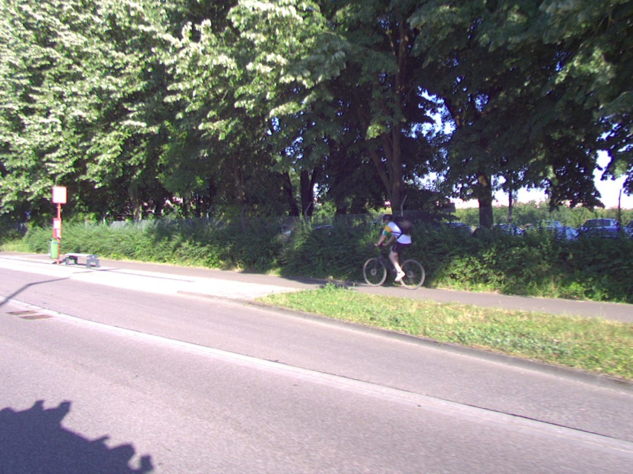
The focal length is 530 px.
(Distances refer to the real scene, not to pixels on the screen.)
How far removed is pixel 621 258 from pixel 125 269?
15.1 metres

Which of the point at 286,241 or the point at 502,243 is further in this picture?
the point at 286,241

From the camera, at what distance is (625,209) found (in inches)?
461

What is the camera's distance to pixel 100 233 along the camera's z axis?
24985 millimetres

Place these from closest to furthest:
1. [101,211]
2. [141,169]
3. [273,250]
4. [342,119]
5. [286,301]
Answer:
1. [286,301]
2. [342,119]
3. [273,250]
4. [141,169]
5. [101,211]

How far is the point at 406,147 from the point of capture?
17579mm

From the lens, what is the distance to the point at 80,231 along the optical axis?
1083 inches

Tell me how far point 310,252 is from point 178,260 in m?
7.08

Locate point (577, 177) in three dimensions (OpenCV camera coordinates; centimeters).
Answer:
(788, -172, 1564)

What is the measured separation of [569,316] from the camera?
27.1ft

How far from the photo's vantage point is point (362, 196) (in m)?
17.9

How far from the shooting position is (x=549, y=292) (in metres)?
11.1

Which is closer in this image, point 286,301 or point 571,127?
point 286,301

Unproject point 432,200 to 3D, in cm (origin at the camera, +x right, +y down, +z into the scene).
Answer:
(311, -96, 1403)

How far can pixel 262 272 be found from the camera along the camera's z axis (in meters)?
17.2

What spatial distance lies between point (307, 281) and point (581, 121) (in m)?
7.90

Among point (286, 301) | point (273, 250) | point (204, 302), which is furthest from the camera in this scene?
point (273, 250)

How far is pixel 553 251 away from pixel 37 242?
2813cm

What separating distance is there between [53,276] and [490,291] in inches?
531

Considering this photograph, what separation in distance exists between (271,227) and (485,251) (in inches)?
334

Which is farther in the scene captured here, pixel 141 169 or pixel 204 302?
pixel 141 169

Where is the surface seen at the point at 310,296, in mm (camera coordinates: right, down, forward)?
(-111, 1226, 11164)

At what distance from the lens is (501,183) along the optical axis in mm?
13028
